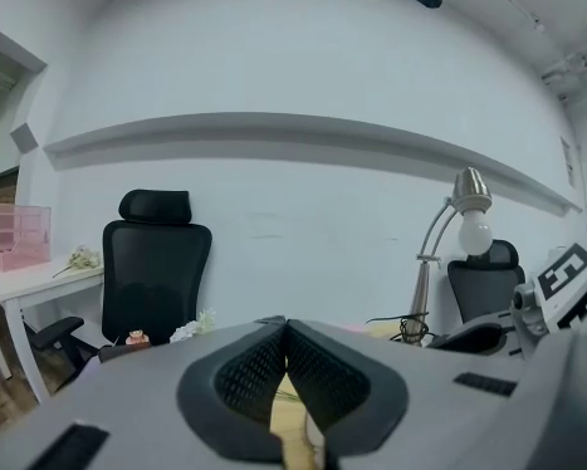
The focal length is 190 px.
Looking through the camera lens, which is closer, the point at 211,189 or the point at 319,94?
the point at 319,94

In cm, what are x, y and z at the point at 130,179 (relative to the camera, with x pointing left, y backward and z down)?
(87.1, -79.2, -29.7)

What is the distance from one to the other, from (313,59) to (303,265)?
37.47 inches

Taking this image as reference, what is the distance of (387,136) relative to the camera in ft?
2.546

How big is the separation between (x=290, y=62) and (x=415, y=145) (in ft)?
2.331

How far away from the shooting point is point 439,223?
86.8 cm

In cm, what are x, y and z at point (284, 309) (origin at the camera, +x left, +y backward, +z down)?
(4.0, -86.5, 35.6)

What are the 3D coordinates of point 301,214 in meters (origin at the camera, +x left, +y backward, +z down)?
(-0.034, -0.846, -0.094)

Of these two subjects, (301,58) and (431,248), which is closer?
(301,58)

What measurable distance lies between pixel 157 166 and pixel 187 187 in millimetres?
222

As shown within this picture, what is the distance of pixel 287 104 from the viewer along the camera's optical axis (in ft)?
2.188

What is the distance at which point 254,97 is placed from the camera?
0.659m

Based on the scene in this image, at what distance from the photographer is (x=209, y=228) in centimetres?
82.9

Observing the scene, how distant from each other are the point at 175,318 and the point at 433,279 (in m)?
1.259

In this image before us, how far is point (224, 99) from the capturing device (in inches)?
25.67

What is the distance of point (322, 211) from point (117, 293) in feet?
3.207

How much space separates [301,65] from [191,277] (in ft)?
3.383

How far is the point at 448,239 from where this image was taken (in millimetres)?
883

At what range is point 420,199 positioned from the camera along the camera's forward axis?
0.867 meters

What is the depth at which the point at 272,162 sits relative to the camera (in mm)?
828

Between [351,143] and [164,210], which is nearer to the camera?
[164,210]
